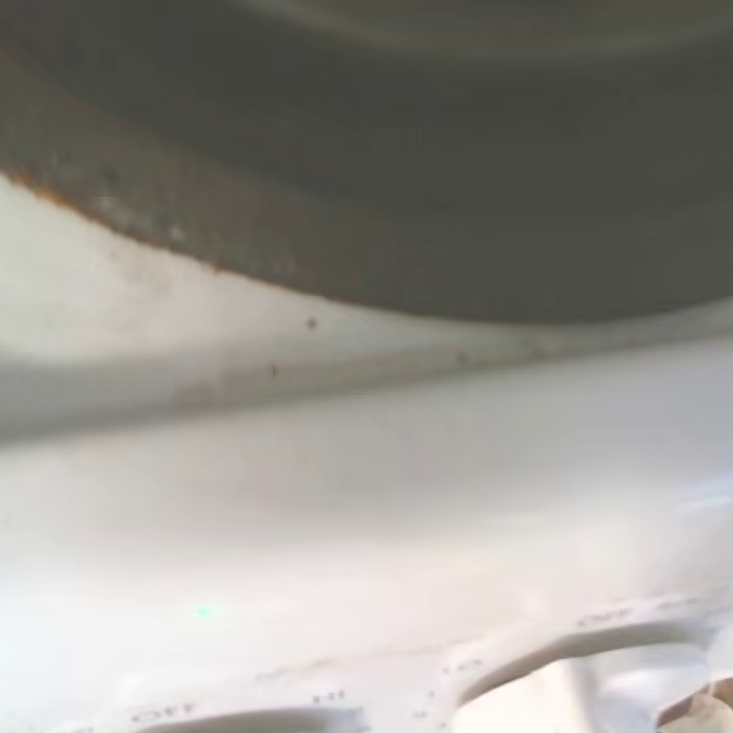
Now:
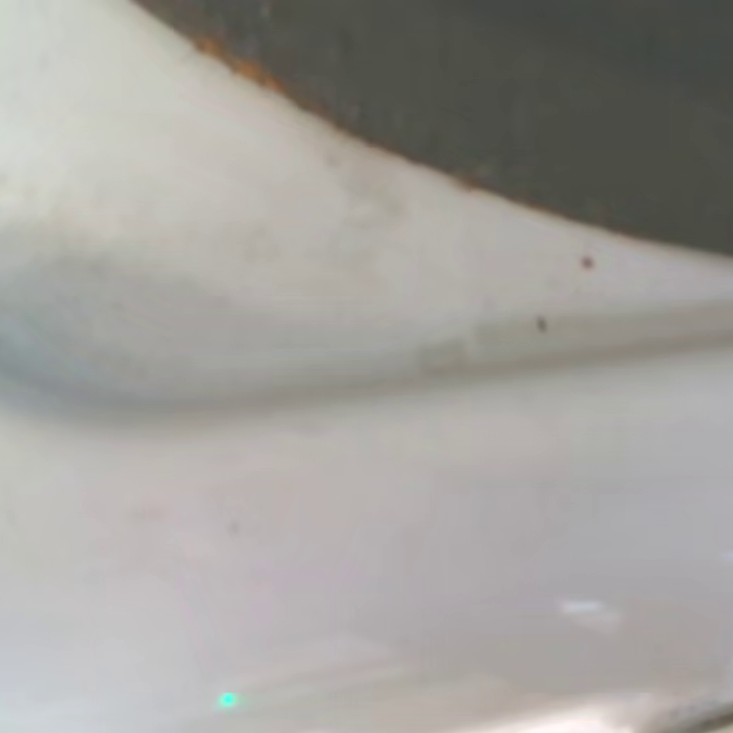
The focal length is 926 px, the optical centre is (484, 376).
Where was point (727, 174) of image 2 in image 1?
[413, 258]
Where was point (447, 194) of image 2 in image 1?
[201, 277]
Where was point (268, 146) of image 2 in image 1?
[65, 247]
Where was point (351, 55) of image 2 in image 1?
[121, 182]
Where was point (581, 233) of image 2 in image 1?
[307, 302]
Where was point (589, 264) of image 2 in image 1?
[313, 325]
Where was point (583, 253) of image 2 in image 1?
[309, 317]
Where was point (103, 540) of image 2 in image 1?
out of view
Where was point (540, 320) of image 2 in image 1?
[273, 368]
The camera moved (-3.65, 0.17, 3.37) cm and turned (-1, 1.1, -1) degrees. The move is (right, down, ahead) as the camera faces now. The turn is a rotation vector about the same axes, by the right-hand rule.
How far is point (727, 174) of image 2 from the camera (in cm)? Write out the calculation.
In image 1: (413, 258)
Lens distortion: small
Corrected for the turn = (413, 258) rotated by (1, -1.1, 1) degrees = (397, 240)
Parallax in x = 397 − 727 = -330 px
Pixels from centre = 397 − 484 = -87 px
Depth = (focal length × move right − pixels from centre × move ahead) / parallax = (926 × (-3.65) − (-87) × 3.37) / (-330) = (-3379.9 − (-293.19)) / (-330) = -3086.71 / (-330) = 9.4 cm
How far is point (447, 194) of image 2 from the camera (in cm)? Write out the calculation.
In image 1: (201, 277)
Lens distortion: small
Corrected for the turn = (201, 277) rotated by (1, -1.1, 1) degrees = (183, 255)
Parallax in x = 183 − 447 = -264 px
Pixels from centre = 183 − 484 = -301 px
Depth = (focal length × move right − pixels from centre × move ahead) / parallax = (926 × (-3.65) − (-301) × 3.37) / (-264) = (-3379.9 − (-1014.37)) / (-264) = -2365.53 / (-264) = 9.0 cm
